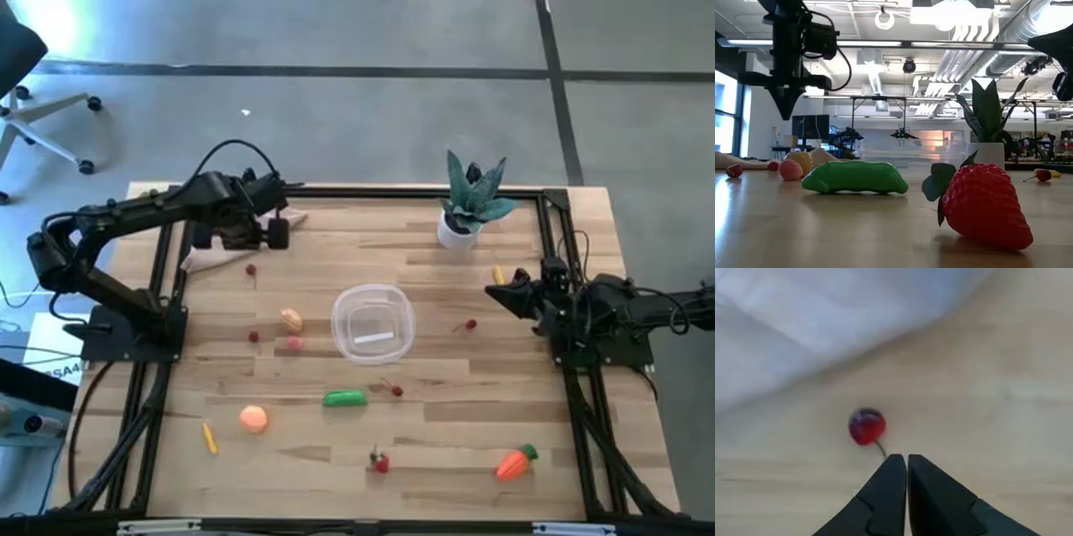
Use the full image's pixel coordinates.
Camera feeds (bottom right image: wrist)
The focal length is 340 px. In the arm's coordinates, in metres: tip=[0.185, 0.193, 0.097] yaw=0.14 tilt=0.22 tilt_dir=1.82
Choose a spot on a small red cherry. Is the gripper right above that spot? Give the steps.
Small red cherry: at (867, 425)
Where the gripper would land: (901, 419)
Offset right in the picture ≈ -0.021 m
Offset up in the picture ≈ -0.001 m
Picture right, in the arm's axes = (cos(yaw), sin(yaw)) = (cos(0.14), sin(0.14)) = (0.990, 0.140)
Picture up, in the arm's axes = (-sin(yaw), cos(yaw)) = (-0.140, 0.990)
Move = offset right * picture right + offset up * picture up = -0.021 * (0.990, 0.140) + (-0.001) * (-0.140, 0.990) = (-0.021, -0.004) m
New position = tip + move = (0.185, 0.193) + (-0.021, -0.004) = (0.164, 0.189) m
Length of the move = sqrt((-0.021)^2 + (-0.004)^2) = 0.021 m
Lined up (within 0.02 m)? 0.021 >= 0.02, so no
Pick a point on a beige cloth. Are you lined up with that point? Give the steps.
Beige cloth: at (784, 306)
Where the gripper would land: (901, 419)
Offset right in the picture ≈ -0.068 m
Offset up in the picture ≈ 0.069 m
Picture right, in the arm's axes = (cos(yaw), sin(yaw)) = (cos(0.14), sin(0.14)) = (0.990, 0.140)
Picture up, in the arm's axes = (-sin(yaw), cos(yaw)) = (-0.140, 0.990)
Move = offset right * picture right + offset up * picture up = -0.068 * (0.990, 0.140) + 0.069 * (-0.140, 0.990) = (-0.077, 0.059) m
New position = tip + move = (0.185, 0.193) + (-0.077, 0.059) = (0.108, 0.252) m
Length of the move = sqrt((-0.077)^2 + 0.059^2) = 0.097 m
Lined up (within 0.02 m)? 0.097 >= 0.02, so no
